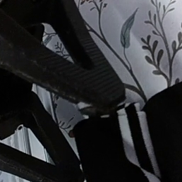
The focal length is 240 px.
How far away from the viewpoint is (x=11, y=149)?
0.389ft

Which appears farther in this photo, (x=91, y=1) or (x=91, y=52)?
(x=91, y=1)

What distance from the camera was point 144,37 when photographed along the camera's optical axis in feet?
0.448

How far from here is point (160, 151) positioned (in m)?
0.103

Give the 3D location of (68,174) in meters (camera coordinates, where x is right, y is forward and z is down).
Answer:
(-0.012, 0.115, 0.041)

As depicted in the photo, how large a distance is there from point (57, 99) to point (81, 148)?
8.0cm

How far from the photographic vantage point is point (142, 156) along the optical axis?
0.336ft

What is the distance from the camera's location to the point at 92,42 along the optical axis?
0.332ft

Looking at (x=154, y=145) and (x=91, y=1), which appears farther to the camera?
(x=91, y=1)

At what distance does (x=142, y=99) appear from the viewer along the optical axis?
0.408ft

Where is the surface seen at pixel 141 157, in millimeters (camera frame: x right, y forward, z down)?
(22, 103, 30)

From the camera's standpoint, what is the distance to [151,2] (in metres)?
0.142

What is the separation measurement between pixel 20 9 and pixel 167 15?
0.080 meters

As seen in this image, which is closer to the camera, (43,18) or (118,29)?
(43,18)

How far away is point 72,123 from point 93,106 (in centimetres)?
8.6

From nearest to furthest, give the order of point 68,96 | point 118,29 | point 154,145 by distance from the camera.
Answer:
1. point 68,96
2. point 154,145
3. point 118,29

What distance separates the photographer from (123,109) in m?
0.111

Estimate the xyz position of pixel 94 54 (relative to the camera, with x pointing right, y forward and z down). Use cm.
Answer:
(0.1, 9.6, -1.5)

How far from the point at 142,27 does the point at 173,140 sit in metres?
0.074

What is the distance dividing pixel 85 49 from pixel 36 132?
0.070 meters

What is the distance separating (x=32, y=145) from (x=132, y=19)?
13.0cm

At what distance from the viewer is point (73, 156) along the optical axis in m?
0.127

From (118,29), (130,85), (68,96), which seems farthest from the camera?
(118,29)
